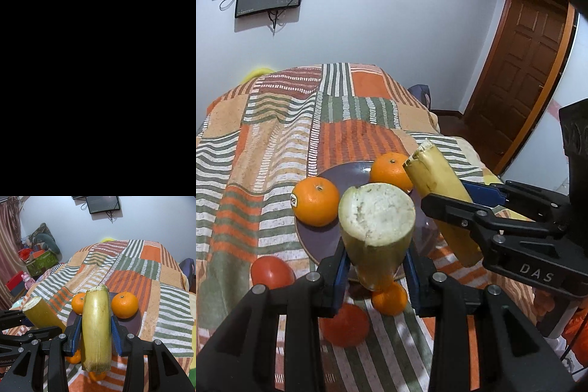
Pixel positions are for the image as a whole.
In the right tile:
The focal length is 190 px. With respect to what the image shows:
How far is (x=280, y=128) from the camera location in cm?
32.7

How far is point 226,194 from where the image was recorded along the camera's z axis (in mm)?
186

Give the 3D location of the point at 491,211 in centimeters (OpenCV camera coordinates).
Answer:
(6.4, 1.0, 10.7)

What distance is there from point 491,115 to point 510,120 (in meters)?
0.26

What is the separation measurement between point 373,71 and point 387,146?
411 mm

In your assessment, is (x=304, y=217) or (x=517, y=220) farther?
(x=304, y=217)

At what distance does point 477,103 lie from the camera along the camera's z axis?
71.19 inches

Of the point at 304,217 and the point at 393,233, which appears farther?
the point at 304,217

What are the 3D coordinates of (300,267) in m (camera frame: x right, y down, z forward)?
(-0.104, 0.084, 0.183)

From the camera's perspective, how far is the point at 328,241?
21.2cm

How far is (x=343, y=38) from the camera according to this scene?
87.6 centimetres

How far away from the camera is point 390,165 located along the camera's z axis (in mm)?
248

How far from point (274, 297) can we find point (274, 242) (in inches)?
6.77

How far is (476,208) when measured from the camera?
0.11 meters

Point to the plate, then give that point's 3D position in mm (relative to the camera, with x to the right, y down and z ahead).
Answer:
(328, 238), at (-77, 53, 215)

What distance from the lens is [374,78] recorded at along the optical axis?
539 mm

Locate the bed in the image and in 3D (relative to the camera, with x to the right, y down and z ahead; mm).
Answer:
[262,144], at (-244, -98, 280)

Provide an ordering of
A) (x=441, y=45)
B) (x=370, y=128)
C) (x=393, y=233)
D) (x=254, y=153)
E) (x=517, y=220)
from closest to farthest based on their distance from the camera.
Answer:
(x=393, y=233)
(x=517, y=220)
(x=254, y=153)
(x=370, y=128)
(x=441, y=45)

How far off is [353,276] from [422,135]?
0.35 meters
